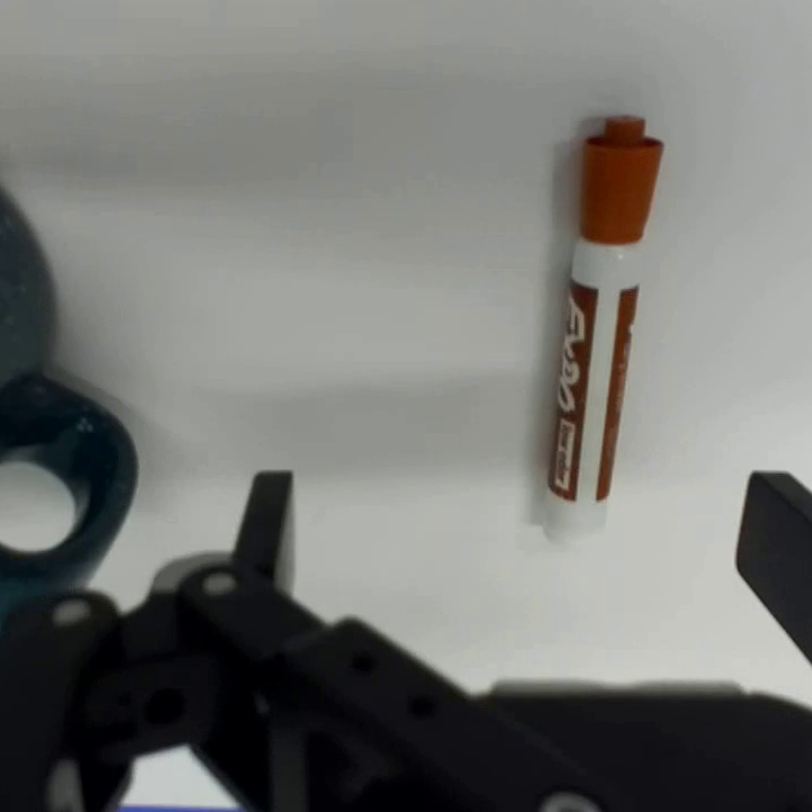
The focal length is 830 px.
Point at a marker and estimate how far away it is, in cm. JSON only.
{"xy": [620, 153], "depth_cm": 18.5}
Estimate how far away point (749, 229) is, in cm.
20.4
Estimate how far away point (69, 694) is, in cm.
9.3
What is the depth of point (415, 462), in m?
0.237
